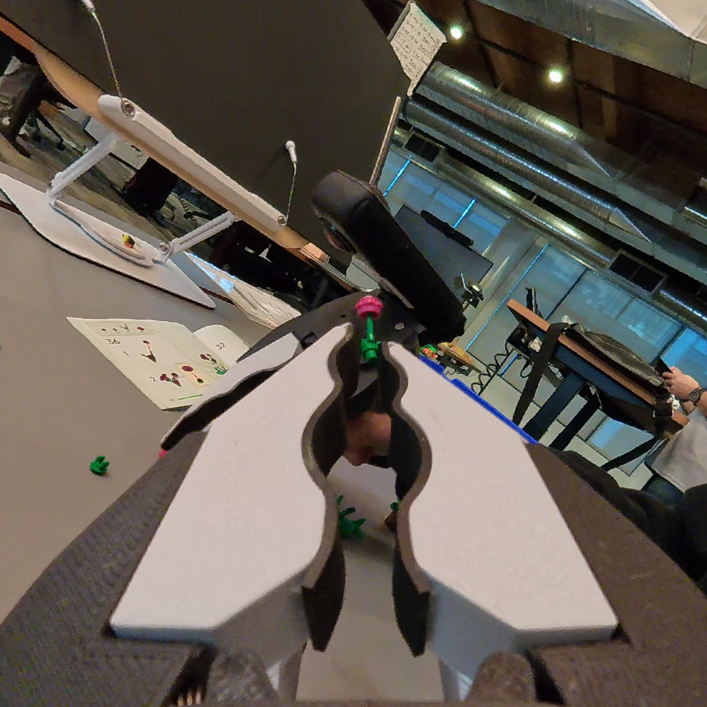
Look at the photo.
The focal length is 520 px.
Prompt: From where the camera stands, is the spot at pixel (685, 164) or the spot at pixel (243, 19) closer?
Response: the spot at pixel (243, 19)

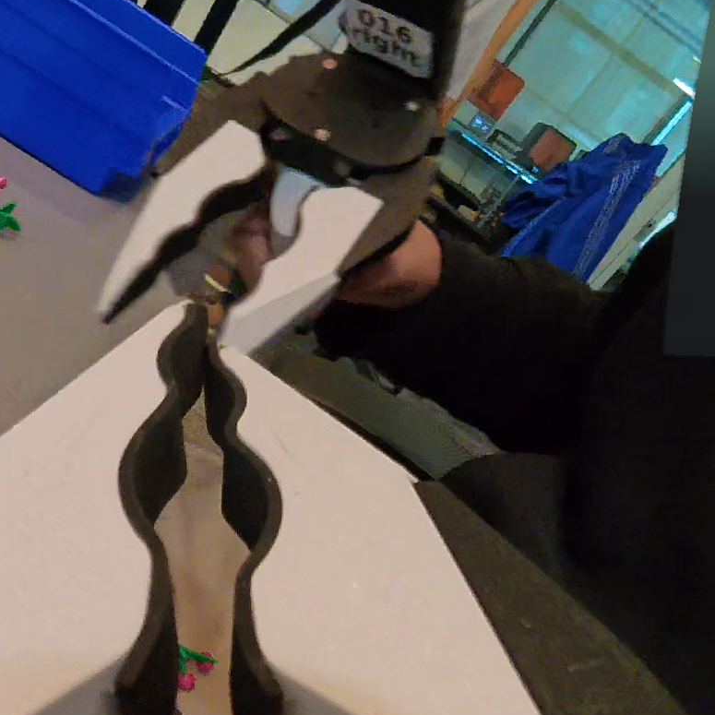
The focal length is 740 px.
Prompt: From where the camera stands, is the spot at pixel (366, 289) or the spot at pixel (212, 210) closer?
Response: the spot at pixel (212, 210)

